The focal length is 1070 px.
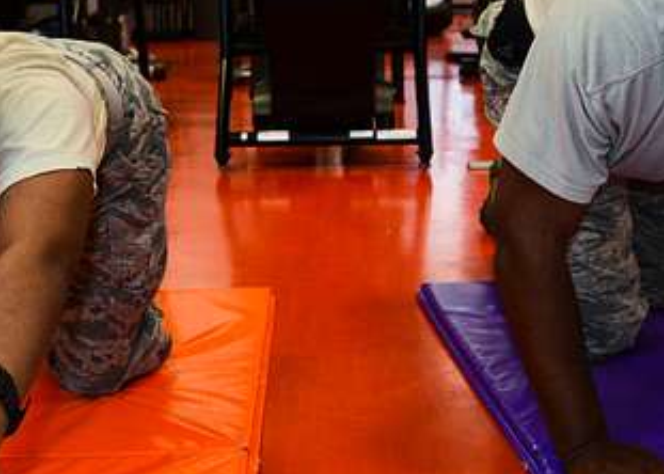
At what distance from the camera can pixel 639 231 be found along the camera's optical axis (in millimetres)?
2366

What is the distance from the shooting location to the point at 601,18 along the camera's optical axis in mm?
1408

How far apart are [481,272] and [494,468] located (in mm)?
1061

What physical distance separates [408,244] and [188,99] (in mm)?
3159

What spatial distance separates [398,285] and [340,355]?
0.49 meters

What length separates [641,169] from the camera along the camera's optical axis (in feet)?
5.66

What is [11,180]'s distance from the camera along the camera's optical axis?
115 centimetres

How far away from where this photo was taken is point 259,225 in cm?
329

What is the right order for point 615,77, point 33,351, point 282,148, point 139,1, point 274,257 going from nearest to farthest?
1. point 33,351
2. point 615,77
3. point 274,257
4. point 282,148
5. point 139,1

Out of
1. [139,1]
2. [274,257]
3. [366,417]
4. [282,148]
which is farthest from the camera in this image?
[139,1]

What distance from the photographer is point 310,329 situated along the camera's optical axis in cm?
243

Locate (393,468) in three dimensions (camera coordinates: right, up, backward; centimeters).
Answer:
(10, -38, -180)

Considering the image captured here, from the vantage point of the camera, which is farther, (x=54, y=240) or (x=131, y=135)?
(x=131, y=135)

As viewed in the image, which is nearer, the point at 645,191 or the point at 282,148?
the point at 645,191

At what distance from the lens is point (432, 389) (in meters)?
2.11

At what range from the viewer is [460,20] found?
11014 millimetres

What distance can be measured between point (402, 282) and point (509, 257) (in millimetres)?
1218

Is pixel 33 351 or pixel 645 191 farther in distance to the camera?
pixel 645 191

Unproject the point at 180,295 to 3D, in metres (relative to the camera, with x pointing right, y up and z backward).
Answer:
(-0.35, -0.13, -2.46)

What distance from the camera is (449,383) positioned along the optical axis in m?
2.14

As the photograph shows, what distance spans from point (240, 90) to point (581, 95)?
16.3 feet

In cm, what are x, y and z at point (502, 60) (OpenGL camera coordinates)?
(36, 38, -225)

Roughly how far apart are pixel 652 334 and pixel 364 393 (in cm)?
63
